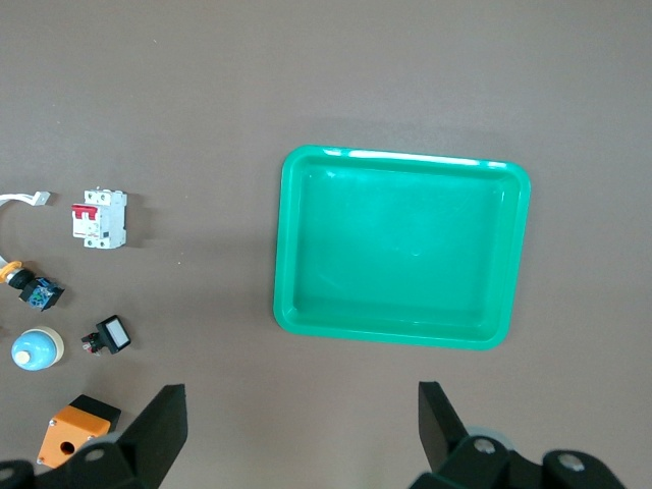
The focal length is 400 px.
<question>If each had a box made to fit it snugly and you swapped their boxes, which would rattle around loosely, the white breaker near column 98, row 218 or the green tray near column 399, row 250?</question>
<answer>The white breaker.</answer>
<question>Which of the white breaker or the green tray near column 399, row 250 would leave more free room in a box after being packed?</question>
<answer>The white breaker.</answer>
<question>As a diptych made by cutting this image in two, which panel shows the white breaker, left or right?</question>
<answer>Left.</answer>
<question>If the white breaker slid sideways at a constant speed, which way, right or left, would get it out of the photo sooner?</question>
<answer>Left.</answer>
